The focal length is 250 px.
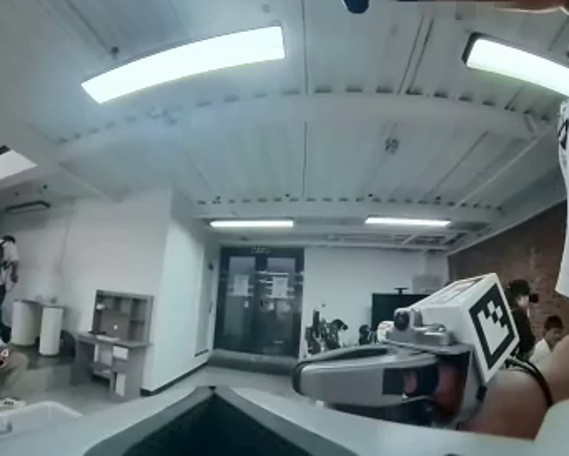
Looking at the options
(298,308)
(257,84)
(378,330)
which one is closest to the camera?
(257,84)

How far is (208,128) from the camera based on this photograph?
2064 mm

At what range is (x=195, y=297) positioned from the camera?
3933 mm

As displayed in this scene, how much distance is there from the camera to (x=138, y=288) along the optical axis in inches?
110.47

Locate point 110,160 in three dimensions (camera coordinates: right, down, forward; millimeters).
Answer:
(-2025, -885, 2513)

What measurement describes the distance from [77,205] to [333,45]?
409.0cm

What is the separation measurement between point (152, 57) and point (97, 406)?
320.0 centimetres

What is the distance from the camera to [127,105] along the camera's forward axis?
1.840 meters

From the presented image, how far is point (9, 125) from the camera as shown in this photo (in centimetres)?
144.7

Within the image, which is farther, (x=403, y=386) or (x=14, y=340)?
(x=14, y=340)

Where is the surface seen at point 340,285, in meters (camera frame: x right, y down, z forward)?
(1.121, 1.107, 5.012)

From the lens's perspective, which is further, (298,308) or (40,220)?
(298,308)

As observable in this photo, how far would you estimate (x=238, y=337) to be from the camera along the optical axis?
15.987 feet

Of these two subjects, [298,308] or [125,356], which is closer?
[125,356]

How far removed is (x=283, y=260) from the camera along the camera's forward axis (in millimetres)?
5309

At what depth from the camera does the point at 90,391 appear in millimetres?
2012

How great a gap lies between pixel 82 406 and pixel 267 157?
3468 mm

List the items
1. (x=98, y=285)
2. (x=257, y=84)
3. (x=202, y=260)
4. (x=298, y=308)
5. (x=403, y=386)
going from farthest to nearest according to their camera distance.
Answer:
(x=298, y=308) → (x=202, y=260) → (x=98, y=285) → (x=257, y=84) → (x=403, y=386)

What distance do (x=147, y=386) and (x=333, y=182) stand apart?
3.602 meters

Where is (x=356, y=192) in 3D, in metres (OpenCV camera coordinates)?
(1.008, -0.497, 3.615)

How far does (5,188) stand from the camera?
255.5 centimetres

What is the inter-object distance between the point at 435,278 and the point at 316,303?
99.28 inches

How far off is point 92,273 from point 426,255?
616.5 centimetres
